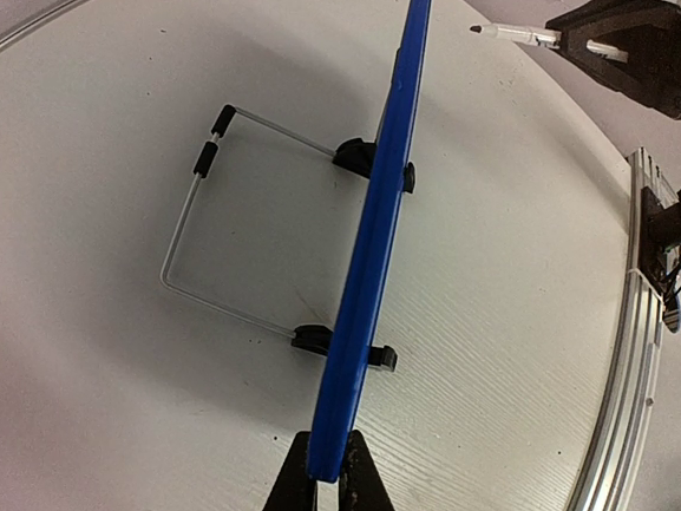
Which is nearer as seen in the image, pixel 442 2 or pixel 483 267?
pixel 483 267

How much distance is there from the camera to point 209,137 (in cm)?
30.0

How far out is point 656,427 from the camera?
387 millimetres

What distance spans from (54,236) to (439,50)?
478 millimetres

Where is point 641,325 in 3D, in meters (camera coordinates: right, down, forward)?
(0.400, 0.096, 0.427)

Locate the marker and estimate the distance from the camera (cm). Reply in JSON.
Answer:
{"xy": [518, 35], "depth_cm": 16.6}

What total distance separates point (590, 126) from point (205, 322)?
0.664 m

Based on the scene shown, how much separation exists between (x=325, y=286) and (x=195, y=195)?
0.117 meters

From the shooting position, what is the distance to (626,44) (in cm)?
17.5

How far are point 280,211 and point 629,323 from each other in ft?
1.477

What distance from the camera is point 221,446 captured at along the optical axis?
22.8cm

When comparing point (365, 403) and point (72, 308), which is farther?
point (365, 403)

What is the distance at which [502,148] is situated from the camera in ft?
1.433

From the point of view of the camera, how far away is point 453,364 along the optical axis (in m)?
0.312

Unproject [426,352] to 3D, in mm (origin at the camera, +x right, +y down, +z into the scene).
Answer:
(68, 76, 306)

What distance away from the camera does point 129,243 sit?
0.249 meters

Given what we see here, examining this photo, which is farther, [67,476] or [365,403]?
[365,403]

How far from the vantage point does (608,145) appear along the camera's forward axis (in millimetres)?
582
